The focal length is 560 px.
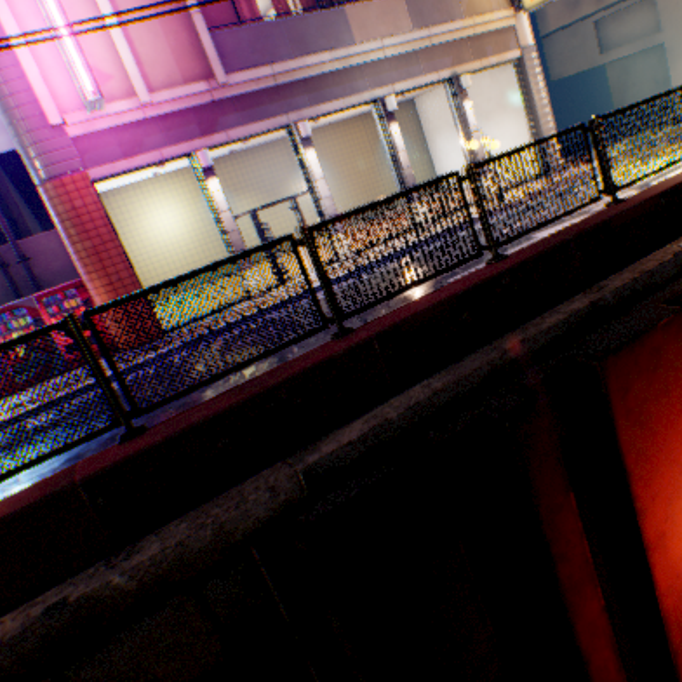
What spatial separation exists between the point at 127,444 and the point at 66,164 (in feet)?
35.6

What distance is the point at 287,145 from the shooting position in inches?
911

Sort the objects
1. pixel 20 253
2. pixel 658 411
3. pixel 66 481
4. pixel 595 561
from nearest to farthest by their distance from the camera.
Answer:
pixel 66 481 → pixel 658 411 → pixel 595 561 → pixel 20 253

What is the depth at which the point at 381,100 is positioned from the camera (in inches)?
649

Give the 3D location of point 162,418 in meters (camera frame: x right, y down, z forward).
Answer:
(-2.87, 1.24, 10.10)

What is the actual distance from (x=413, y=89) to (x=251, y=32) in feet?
17.0

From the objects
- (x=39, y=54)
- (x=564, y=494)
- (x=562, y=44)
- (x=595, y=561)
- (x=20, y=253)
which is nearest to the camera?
(x=564, y=494)

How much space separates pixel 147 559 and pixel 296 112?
13378 millimetres

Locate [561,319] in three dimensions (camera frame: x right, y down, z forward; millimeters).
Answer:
(2728, -275, 6494)

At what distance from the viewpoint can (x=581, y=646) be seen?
21.4 feet

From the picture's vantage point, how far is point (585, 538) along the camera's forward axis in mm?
6804

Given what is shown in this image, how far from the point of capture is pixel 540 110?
1841 centimetres

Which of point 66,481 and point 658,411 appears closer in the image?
point 66,481

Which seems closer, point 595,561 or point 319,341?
point 595,561

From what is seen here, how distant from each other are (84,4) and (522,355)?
1361 cm

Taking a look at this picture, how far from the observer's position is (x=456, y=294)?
6348 mm

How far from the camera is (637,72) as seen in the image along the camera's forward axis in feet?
94.5

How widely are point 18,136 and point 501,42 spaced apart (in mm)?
14387

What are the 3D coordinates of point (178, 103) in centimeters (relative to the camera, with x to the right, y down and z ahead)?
(-403, -614, 1457)

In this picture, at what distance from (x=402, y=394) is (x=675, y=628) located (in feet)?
16.7

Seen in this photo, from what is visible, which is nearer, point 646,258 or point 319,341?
point 646,258

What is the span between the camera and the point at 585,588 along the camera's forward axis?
6.41m

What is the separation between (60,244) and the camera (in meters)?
18.9
